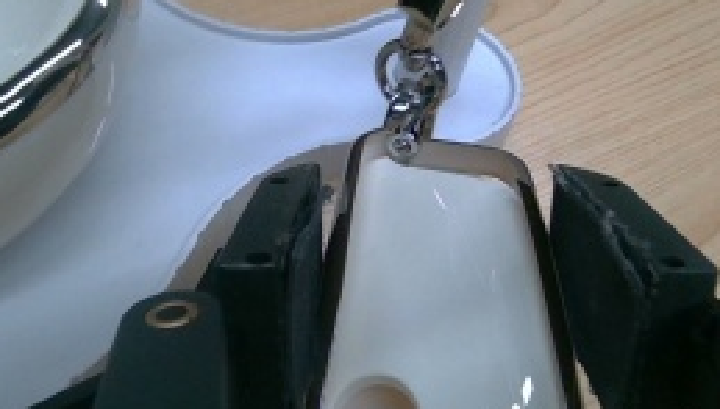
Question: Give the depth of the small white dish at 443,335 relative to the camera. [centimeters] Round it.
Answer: The depth is 8 cm.

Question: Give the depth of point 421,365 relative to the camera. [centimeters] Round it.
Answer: The depth is 8 cm.

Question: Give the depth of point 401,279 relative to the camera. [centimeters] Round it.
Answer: The depth is 9 cm.

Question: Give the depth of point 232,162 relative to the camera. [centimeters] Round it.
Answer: The depth is 16 cm.

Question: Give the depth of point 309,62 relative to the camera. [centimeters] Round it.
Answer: The depth is 18 cm.

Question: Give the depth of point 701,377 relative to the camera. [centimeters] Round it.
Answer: The depth is 7 cm.

